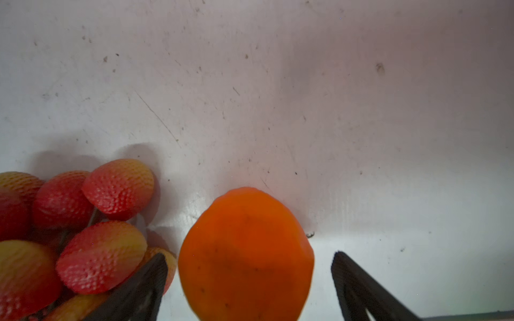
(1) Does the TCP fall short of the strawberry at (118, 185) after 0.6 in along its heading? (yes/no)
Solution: Yes
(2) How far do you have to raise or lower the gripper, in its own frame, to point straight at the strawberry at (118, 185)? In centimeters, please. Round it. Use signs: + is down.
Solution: -2
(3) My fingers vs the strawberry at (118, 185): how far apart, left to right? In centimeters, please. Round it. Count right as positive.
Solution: -8
